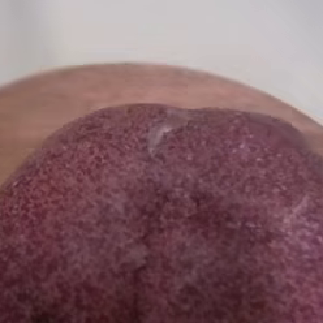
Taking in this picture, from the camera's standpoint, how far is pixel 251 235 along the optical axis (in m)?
0.06

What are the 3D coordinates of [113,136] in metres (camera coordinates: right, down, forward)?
(-0.006, -0.003, 0.067)

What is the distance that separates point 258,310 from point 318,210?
0.01 metres

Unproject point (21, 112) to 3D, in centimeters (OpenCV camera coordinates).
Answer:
(-3.9, -1.4, 14.1)

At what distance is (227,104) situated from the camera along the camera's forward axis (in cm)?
14.1

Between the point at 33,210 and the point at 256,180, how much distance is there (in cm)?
2.7

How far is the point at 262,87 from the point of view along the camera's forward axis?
0.518ft

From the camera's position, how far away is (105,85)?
0.15 meters

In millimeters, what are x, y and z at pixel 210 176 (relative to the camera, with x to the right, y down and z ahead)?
(6, 2, 64)

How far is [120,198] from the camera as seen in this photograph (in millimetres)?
61

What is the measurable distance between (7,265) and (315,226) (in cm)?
3.6

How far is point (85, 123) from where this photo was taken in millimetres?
69

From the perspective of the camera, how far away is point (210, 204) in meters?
0.06

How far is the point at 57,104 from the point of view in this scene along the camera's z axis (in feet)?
0.47

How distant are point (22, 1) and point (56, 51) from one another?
27mm

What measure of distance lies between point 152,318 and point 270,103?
94mm

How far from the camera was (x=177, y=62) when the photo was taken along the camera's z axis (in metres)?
0.16

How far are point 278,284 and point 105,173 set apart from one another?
2.4cm
